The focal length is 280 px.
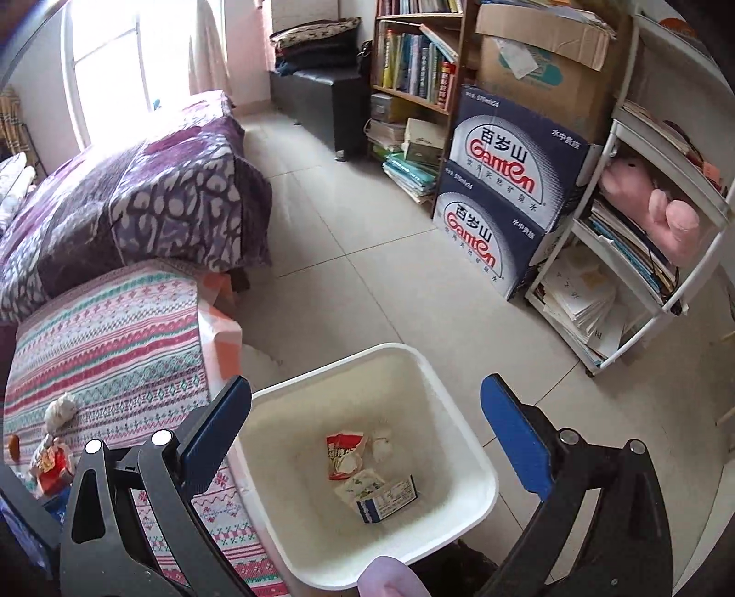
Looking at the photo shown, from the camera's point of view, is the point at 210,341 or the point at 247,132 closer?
the point at 210,341

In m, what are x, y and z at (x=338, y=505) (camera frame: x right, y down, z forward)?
(-0.049, 0.346, 0.384)

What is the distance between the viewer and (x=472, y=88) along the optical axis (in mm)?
517

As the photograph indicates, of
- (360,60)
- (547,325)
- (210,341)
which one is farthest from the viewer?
(360,60)

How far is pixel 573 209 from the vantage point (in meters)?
0.479

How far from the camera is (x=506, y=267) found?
2.185 ft

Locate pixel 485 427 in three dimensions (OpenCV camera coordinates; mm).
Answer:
(242, 262, 506)

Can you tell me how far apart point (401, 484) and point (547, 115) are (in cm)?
75.7

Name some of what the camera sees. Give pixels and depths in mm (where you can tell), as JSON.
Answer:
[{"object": "red wrapper", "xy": [345, 452], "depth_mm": 420}, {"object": "bin", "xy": [413, 421], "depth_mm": 377}, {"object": "bookshelf", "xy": [413, 60], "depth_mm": 689}, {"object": "purple-covered bed", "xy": [137, 197], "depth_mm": 382}, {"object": "white rack", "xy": [643, 239]}, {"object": "small carton", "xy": [388, 500], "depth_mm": 374}]

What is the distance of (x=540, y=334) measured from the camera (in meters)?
0.646

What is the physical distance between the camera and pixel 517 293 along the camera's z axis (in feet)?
2.378

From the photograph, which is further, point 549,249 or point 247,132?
point 247,132

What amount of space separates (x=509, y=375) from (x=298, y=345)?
19.03 inches

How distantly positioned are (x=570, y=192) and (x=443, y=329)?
42.7 cm

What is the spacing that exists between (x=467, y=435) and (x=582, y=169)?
52.0 cm

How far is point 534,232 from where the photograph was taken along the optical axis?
54.4 cm

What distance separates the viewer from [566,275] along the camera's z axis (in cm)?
61.4

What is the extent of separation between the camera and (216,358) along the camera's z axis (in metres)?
0.295
